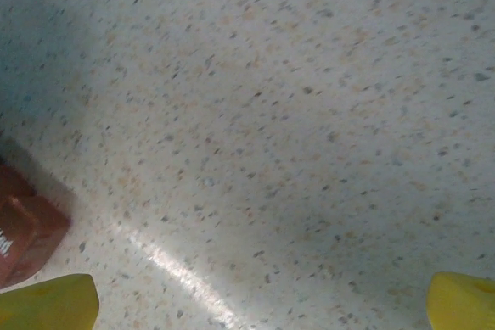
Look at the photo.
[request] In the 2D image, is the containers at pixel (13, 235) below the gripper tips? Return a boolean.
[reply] false
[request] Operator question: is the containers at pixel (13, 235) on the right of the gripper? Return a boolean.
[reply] false
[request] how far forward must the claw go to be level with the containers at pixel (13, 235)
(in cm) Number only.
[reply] 5.5
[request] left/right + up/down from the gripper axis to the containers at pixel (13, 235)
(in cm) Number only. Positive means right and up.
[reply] [-11.5, -2.4]
